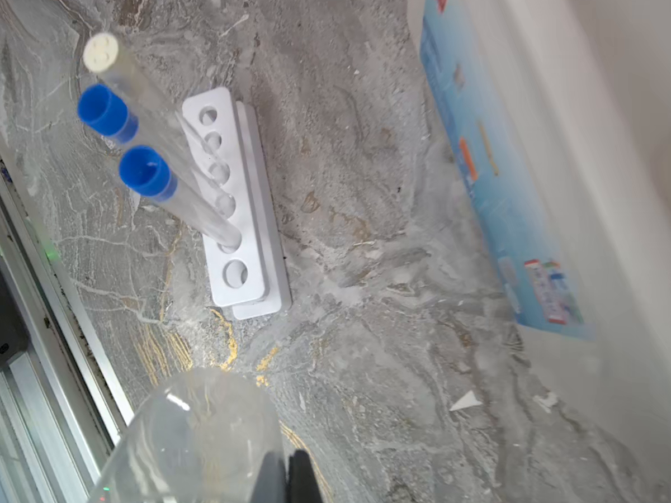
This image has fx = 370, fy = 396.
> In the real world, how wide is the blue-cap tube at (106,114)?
0.015 m
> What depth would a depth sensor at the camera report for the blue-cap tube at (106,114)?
0.141 m
